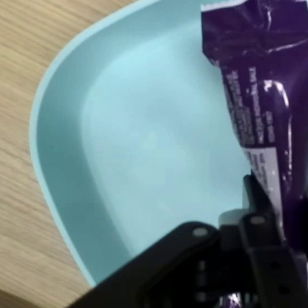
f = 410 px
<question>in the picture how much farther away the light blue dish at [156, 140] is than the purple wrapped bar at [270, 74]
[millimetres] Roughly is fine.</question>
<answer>82</answer>
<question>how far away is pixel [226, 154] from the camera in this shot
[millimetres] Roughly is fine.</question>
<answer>218</answer>
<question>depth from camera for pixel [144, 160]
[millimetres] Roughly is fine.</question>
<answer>224</answer>
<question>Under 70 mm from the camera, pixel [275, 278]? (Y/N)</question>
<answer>N</answer>
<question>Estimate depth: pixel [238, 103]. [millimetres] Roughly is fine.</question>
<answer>144</answer>
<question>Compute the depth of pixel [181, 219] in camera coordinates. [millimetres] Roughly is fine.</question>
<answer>230</answer>
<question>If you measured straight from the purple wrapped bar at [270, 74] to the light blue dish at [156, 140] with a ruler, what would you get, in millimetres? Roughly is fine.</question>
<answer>93</answer>
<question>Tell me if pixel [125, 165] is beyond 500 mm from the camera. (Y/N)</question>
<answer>N</answer>
